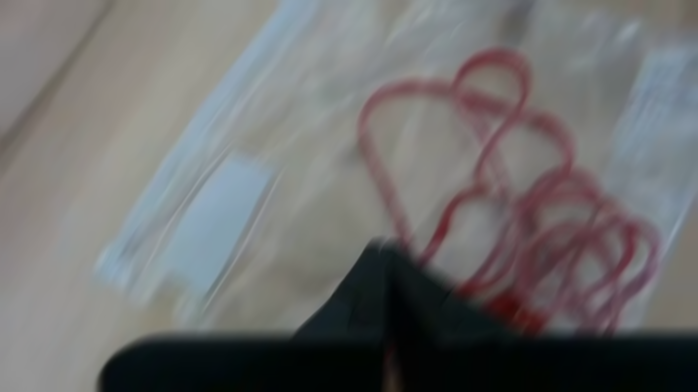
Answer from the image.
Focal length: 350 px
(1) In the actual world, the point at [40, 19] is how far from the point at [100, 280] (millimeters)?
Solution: 121 mm.
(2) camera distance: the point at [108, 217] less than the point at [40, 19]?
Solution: Yes.
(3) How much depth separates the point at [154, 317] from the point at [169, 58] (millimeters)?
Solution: 27 mm.
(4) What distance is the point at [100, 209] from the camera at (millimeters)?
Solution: 120 mm.
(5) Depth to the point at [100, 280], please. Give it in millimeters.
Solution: 113 mm.
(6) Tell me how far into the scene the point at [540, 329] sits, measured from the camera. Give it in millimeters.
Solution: 100 mm.
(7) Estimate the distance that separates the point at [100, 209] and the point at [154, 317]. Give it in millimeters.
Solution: 43 mm.
